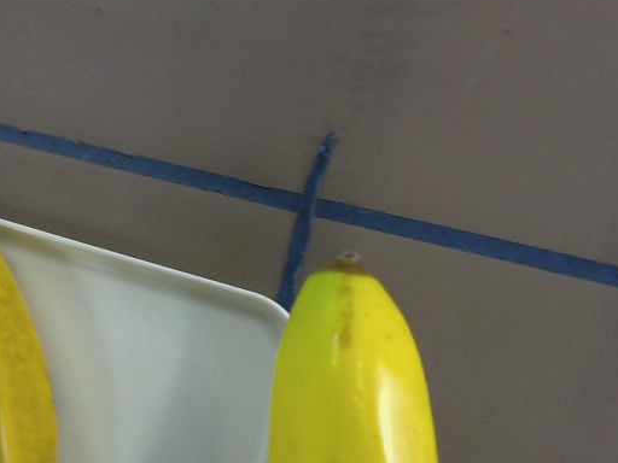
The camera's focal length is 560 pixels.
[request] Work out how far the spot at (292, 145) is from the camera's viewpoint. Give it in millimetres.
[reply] In camera coordinates, the spot at (292, 145) has a depth of 294 millimetres.
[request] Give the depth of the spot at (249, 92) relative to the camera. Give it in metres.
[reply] Along the camera's viewing axis, the spot at (249, 92) is 0.303 metres out.
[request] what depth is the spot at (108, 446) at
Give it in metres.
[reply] In camera coordinates, the spot at (108, 446) has a depth of 0.276 metres.
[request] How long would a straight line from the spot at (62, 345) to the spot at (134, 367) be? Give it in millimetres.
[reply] The Euclidean distance from the spot at (62, 345) to the spot at (134, 367) measures 42 millimetres.
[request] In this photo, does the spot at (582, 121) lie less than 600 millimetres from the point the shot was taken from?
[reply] Yes.
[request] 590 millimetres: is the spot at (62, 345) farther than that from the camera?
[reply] No.
